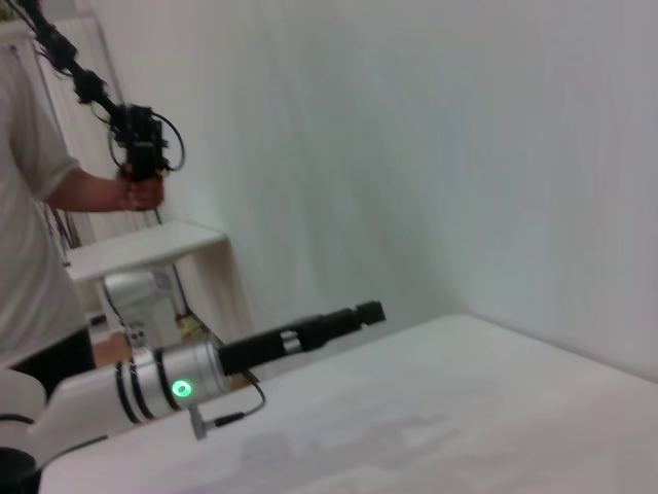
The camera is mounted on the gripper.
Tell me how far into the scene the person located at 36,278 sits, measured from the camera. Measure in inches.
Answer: 39.4 in
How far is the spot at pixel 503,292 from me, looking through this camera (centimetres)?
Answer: 81.8 cm
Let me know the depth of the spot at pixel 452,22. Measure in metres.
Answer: 0.759 m
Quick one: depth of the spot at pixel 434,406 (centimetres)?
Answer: 65.8 cm
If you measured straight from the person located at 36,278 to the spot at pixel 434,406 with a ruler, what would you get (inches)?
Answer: 26.9 in
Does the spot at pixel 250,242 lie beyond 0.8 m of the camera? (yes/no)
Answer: yes
